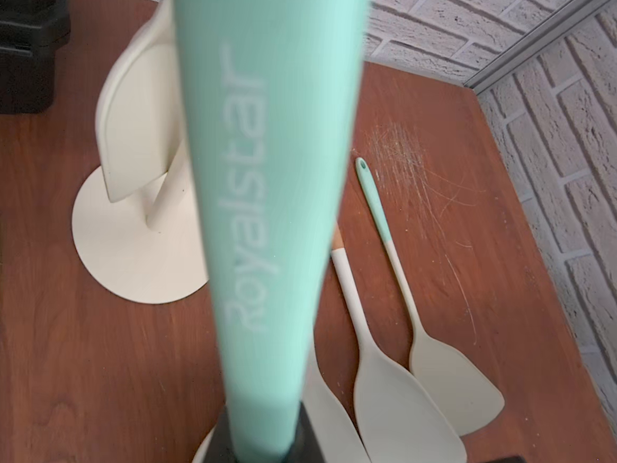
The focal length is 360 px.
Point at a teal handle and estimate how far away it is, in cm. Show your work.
Location: (363, 169)
Edges: (358, 157), (388, 241)
Size in pixels = sqrt((388 - 358)^2 + (241 - 157)^2) = 89 px
Actual size: about 11.1 cm
Distance = focal length * actual size / size in pixels = 360 * 11.1 / 89 = 44.9 cm
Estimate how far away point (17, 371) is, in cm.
25.7
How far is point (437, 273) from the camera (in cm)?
48.2
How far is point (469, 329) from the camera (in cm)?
47.5
